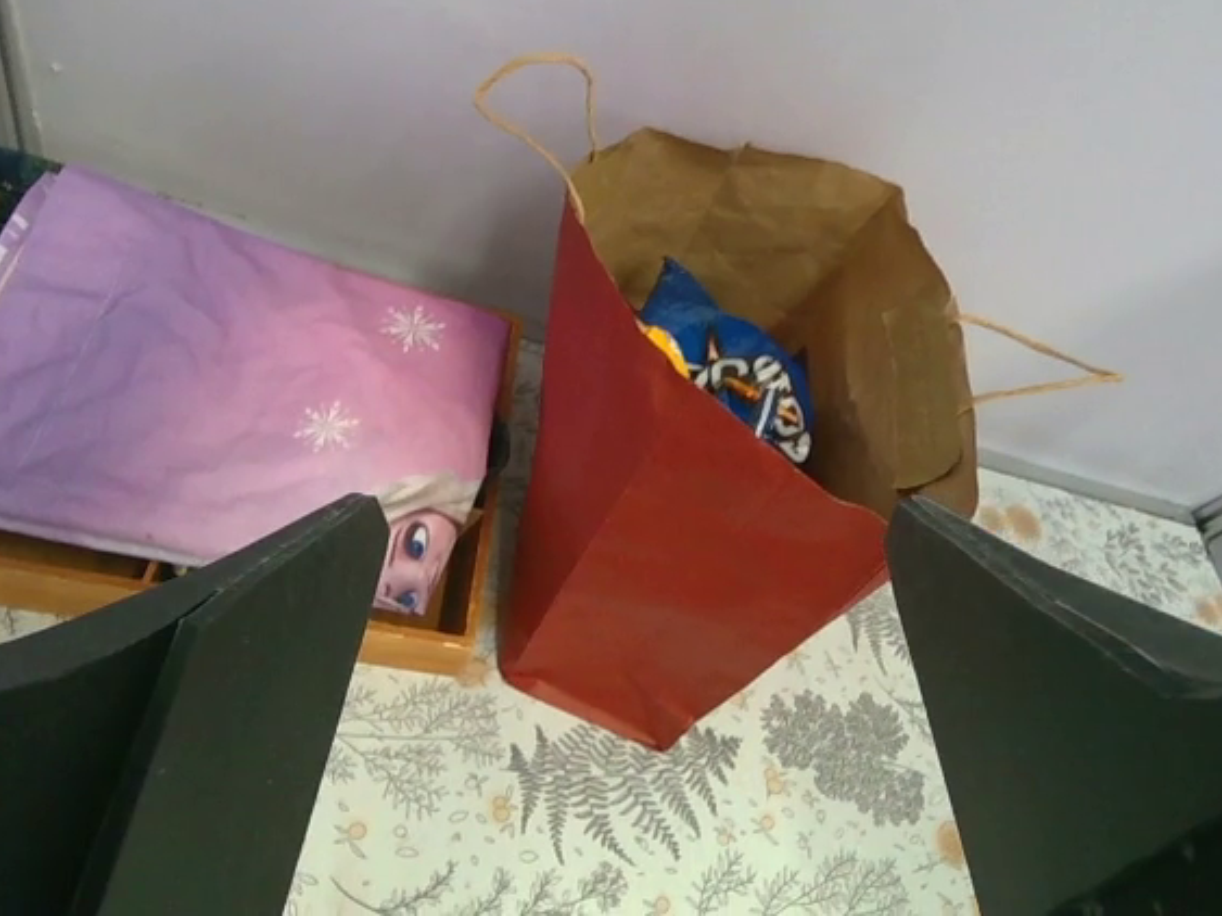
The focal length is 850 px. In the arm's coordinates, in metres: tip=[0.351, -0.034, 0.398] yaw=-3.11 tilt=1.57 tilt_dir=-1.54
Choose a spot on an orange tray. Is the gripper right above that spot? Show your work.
Orange tray: at (435, 639)
Going straight down, the gripper lands at: (339, 893)
Gap right in the image: about 0.020 m
Gap up in the image: about 0.119 m
Image right, in the arm's axes = (cos(yaw), sin(yaw)) = (cos(-3.11), sin(-3.11)) = (-1.000, -0.032)
Image up, in the arm's axes = (-sin(yaw), cos(yaw)) = (0.032, -1.000)
Move = gap right * image right + gap up * image up = 0.020 * (-1.000, -0.032) + 0.119 * (0.032, -1.000) = (-0.016, -0.120) m
New position = tip + move = (0.351, -0.034) + (-0.016, -0.120) = (0.335, -0.154) m
Length of the move = sqrt((-0.016)^2 + (-0.120)^2) = 0.121 m
Lined up (within 0.02 m)? 0.121 >= 0.02, so no
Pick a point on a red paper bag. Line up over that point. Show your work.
Red paper bag: at (671, 550)
Going straight down, the gripper lands at: (339, 893)
Gap right in the image: about 0.106 m
Gap up in the image: about 0.128 m
Image right, in the arm's axes = (cos(yaw), sin(yaw)) = (cos(-3.11), sin(-3.11)) = (-1.000, -0.032)
Image up, in the arm's axes = (-sin(yaw), cos(yaw)) = (0.032, -1.000)
Move = gap right * image right + gap up * image up = 0.106 * (-1.000, -0.032) + 0.128 * (0.032, -1.000) = (-0.102, -0.131) m
New position = tip + move = (0.351, -0.034) + (-0.102, -0.131) = (0.249, -0.165) m
Length of the move = sqrt((-0.102)^2 + (-0.131)^2) = 0.166 m
Lined up already (within 0.02 m)? 0.166 >= 0.02, so no
